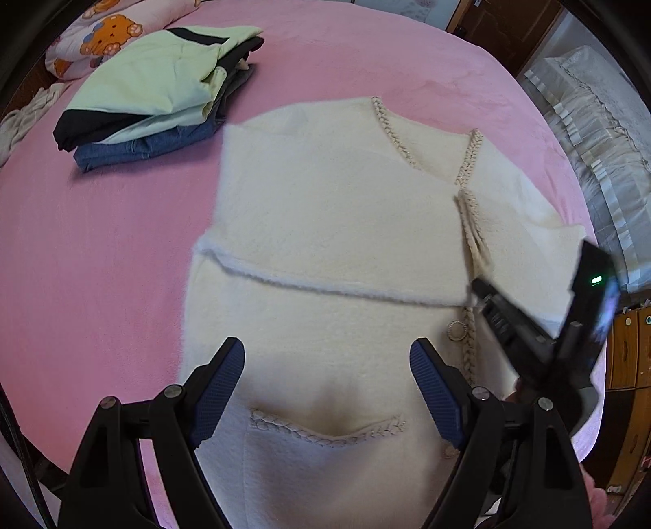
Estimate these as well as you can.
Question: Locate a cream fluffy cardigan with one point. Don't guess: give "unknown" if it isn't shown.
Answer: (325, 204)

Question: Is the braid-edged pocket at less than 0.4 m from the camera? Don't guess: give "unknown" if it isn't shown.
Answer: yes

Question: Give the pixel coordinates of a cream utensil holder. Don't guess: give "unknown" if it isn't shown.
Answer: unknown

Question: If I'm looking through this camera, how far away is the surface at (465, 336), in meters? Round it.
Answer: 0.25 m

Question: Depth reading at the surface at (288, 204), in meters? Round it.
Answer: 0.25 m

